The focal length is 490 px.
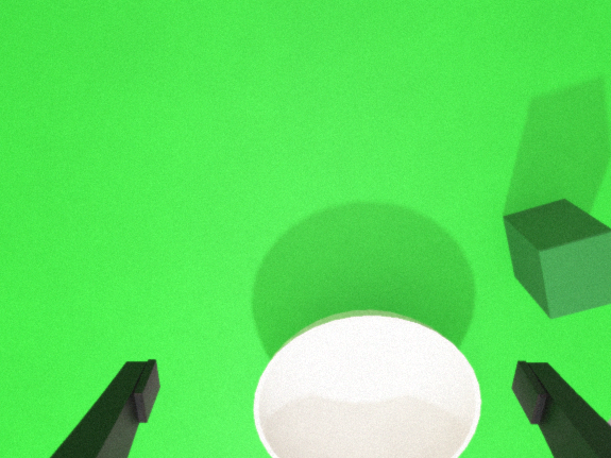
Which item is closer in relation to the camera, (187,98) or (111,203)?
(187,98)

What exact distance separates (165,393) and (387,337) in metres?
0.168

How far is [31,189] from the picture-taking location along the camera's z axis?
301 mm

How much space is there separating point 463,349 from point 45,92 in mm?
314

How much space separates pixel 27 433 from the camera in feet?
1.229

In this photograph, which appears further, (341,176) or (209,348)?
(209,348)

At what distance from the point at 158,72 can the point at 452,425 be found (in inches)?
11.49

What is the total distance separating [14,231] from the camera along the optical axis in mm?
311

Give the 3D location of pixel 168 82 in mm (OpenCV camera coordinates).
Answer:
(-78, -84, 276)

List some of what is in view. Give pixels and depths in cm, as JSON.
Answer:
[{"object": "bowl", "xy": [367, 399], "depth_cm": 35.5}, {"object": "block", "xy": [563, 257], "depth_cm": 25.8}]

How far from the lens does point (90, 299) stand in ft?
1.082

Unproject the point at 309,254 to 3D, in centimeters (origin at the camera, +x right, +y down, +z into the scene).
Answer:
(0.3, 1.7, 31.6)

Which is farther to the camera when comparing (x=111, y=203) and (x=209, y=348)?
(x=209, y=348)

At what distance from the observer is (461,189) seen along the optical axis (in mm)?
299

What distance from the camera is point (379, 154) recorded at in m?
0.291

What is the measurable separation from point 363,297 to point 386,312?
3.7cm

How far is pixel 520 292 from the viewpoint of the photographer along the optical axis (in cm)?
32.5

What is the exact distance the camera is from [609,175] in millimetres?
295
